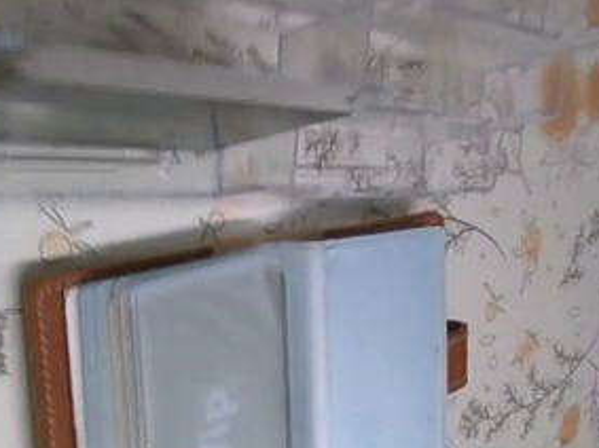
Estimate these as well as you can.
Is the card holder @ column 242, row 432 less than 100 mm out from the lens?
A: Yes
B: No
B
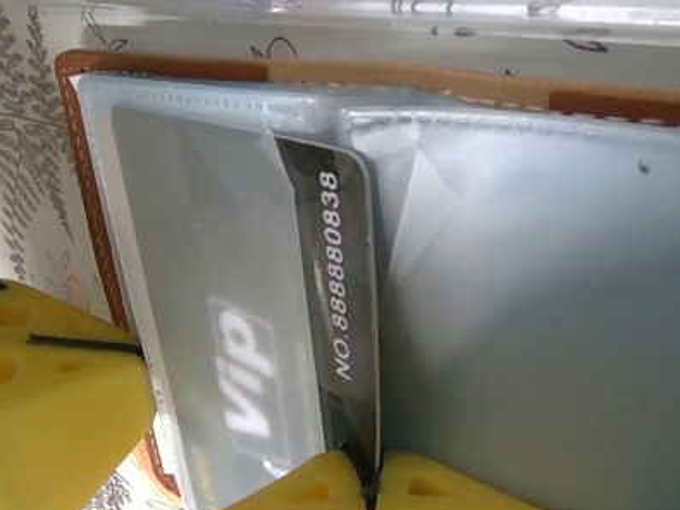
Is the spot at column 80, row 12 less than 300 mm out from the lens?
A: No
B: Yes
B
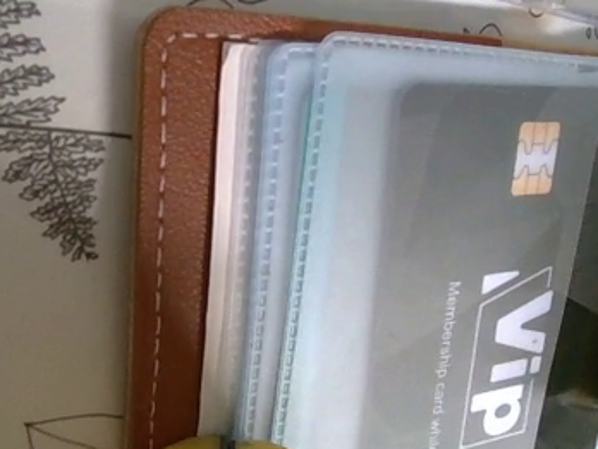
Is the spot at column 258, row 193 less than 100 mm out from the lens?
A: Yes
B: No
A
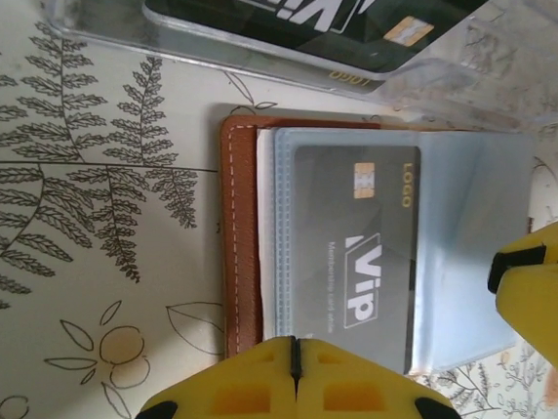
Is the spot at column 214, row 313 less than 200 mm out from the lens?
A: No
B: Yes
B
